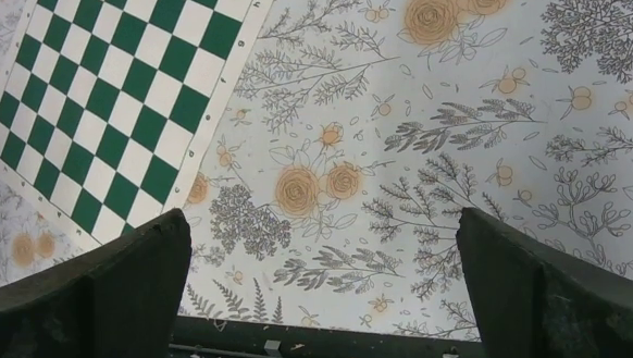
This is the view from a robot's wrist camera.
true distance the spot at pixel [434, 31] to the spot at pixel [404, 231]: 15.0 cm
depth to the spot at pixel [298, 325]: 38.2 cm
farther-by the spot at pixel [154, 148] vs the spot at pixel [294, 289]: 7.1 cm
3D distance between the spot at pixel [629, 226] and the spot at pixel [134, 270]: 29.4 cm
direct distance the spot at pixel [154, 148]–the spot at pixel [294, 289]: 19.6 cm
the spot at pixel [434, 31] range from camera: 34.3 cm
